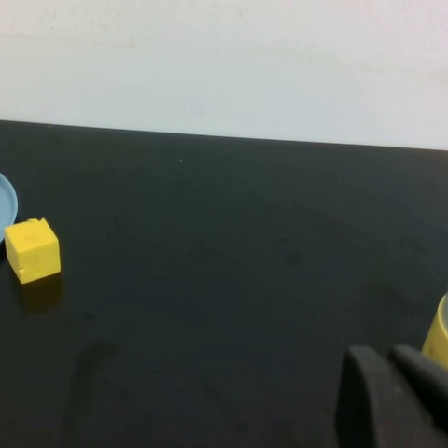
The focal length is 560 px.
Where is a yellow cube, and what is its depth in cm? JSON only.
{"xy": [32, 248], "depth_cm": 43.4}
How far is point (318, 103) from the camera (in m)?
0.639
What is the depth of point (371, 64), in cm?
60.9
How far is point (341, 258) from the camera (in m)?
0.496
